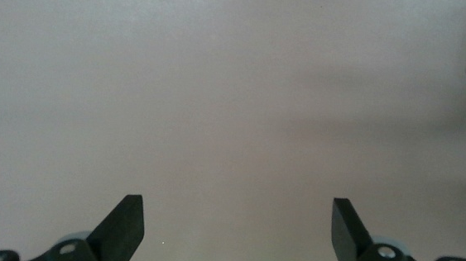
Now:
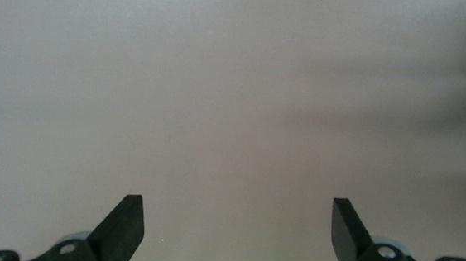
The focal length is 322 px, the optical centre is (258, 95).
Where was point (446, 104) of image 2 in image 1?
[443, 109]
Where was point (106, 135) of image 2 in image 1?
[109, 138]
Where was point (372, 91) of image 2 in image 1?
[370, 96]
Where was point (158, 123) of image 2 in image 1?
[161, 126]
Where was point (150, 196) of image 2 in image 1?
[150, 198]
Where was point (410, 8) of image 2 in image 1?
[407, 16]
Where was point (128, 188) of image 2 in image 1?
[128, 189]
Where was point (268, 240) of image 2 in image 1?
[268, 243]
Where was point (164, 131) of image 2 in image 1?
[166, 134]
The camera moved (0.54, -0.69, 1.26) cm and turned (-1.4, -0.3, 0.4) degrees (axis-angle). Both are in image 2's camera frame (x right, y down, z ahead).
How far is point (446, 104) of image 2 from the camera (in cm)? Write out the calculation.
In image 1: (443, 109)
Lens distortion: small
Corrected for the turn = (443, 109) rotated by (1.4, 0.3, -0.4) degrees = (445, 100)
Parallax in y = 100 - 104 = -4 px, too small to triangulate
Estimated depth ≈ 58.9 cm
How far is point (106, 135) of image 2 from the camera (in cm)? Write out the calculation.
In image 1: (109, 138)
Lens distortion: small
Corrected for the turn = (109, 138) rotated by (1.4, 0.3, -0.4) degrees = (112, 131)
Parallax in x = 112 - 106 = 6 px, too small to triangulate
Estimated depth ≈ 60.7 cm
